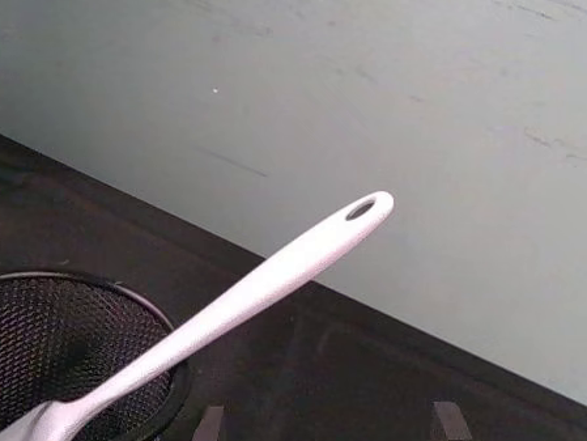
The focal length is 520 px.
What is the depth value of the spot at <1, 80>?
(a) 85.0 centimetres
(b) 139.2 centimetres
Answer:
a
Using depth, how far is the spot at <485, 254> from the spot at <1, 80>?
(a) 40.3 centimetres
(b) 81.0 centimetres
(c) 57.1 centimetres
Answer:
b
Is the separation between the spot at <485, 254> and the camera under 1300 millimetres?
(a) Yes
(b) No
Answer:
a
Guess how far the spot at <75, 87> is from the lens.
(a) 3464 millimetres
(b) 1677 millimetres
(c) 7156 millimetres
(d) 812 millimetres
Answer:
d
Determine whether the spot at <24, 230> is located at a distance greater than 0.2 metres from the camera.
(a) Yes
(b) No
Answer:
a
